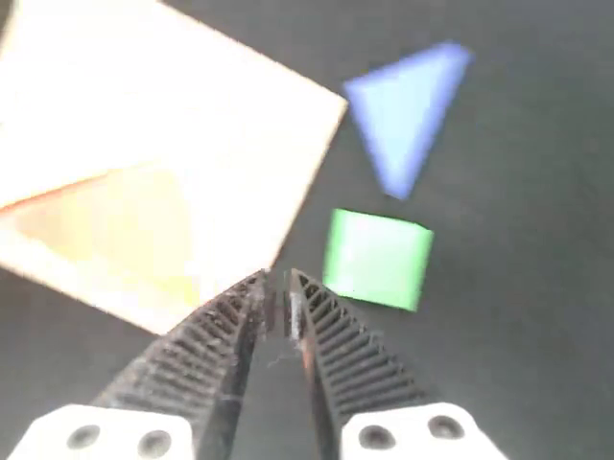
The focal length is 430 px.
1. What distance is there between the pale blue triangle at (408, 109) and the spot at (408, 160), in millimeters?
Roughly 21 mm.
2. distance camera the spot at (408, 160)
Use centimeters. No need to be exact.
18 cm from the camera.
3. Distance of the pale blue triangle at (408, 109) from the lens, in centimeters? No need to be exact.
The depth is 18 cm.
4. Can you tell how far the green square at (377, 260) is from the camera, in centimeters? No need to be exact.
The camera is 18 cm from the green square at (377, 260).
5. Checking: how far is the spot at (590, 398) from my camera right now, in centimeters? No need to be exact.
The spot at (590, 398) sits about 21 cm away.
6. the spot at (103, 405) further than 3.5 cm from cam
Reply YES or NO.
YES
